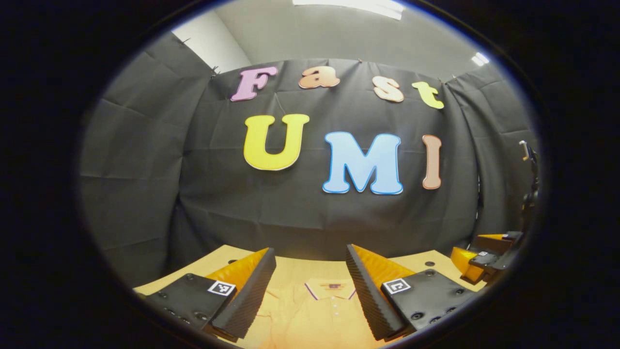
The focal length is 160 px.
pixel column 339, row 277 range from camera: 49cm
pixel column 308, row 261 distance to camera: 64cm
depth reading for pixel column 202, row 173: 74cm
